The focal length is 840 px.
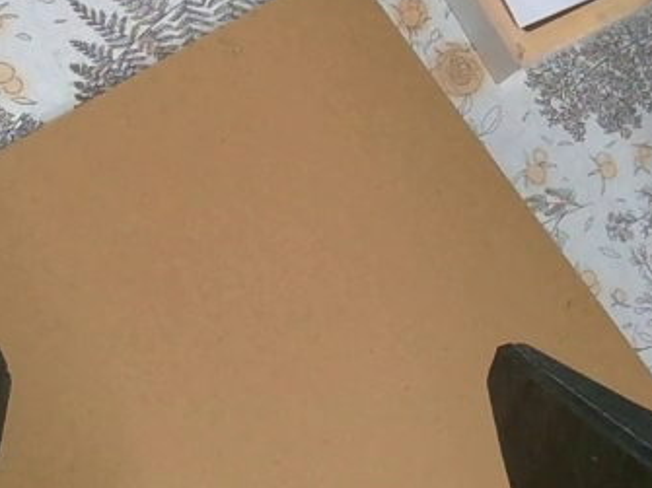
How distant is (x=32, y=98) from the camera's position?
13.86 inches

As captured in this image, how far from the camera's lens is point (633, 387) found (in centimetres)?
43.0

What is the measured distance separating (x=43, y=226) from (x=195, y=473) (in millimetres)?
119

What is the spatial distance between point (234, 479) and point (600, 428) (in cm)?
25.9

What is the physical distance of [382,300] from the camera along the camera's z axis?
390 mm

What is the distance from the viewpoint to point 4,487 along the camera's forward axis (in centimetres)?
30.7

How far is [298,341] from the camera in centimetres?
36.9

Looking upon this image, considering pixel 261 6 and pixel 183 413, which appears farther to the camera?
pixel 261 6

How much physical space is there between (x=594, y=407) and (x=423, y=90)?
332 mm

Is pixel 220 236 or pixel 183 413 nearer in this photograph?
pixel 183 413

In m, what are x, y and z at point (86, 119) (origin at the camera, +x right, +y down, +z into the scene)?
(-0.104, -0.054, 0.357)

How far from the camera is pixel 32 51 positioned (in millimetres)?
357

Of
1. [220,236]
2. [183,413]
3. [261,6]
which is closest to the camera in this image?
[183,413]

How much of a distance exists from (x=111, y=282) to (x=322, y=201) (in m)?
0.105

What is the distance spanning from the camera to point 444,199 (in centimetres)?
41.6

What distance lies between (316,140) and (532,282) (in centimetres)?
12.9

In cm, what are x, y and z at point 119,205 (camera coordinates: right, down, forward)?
(-8.9, -1.7, 35.3)

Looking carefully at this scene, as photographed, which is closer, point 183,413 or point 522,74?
point 183,413

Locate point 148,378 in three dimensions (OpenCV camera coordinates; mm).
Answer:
(-73, 55, 339)

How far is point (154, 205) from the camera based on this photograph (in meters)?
0.359

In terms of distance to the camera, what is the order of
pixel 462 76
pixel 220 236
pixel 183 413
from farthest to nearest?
pixel 462 76
pixel 220 236
pixel 183 413

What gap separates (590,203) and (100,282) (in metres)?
0.263

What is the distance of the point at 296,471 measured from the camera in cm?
35.3
